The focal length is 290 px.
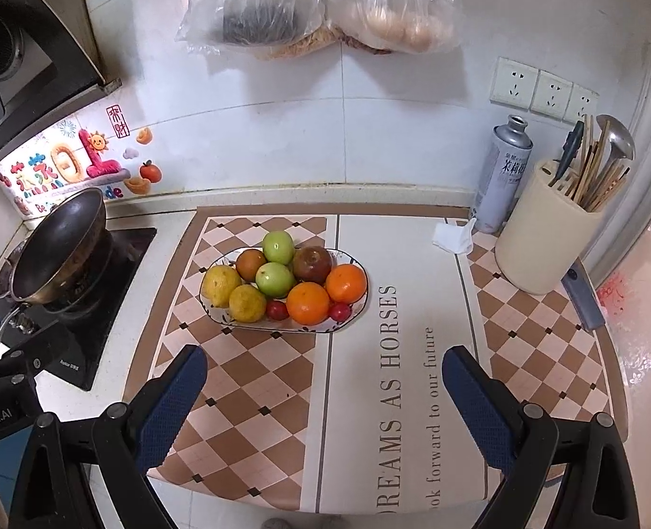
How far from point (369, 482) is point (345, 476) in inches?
1.24

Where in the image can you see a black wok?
(61, 246)

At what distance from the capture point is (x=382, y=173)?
0.561 metres

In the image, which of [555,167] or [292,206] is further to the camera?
[292,206]

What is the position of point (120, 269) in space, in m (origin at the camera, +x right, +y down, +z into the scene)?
(-0.451, 0.012, 0.533)

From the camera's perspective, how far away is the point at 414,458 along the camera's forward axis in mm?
308

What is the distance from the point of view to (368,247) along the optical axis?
53.4 cm

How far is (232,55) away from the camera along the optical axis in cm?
37.7

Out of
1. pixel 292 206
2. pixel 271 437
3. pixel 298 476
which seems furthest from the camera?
pixel 292 206

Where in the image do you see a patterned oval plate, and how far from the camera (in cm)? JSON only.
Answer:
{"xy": [324, 327], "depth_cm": 41.7}

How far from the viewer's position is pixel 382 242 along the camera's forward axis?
1.769ft

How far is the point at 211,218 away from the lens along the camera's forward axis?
2.011ft

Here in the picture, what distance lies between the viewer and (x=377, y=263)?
0.511m

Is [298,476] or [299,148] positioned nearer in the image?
[298,476]

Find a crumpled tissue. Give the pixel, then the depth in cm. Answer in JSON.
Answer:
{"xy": [454, 237], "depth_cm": 52.5}

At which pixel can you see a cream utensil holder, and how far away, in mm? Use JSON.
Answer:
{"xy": [547, 241], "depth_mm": 363}

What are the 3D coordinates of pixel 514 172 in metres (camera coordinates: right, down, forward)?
(0.330, -0.161, 0.419)

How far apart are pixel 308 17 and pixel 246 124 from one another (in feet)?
0.805

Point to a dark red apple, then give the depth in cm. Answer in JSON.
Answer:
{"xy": [312, 264], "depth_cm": 44.1}

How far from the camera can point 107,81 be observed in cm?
32.9

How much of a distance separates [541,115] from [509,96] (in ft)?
0.276

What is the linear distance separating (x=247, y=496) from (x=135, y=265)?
50.0 centimetres

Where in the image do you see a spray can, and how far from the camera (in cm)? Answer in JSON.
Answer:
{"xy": [504, 175], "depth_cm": 43.2}
